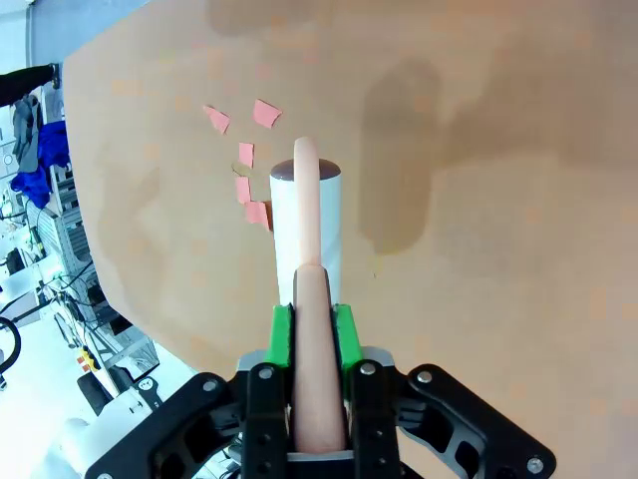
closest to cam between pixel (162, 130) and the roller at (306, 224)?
roller at (306, 224)
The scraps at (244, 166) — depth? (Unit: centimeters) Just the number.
34.7
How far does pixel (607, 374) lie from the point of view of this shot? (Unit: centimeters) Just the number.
19.9
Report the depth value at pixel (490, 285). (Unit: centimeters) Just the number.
24.1
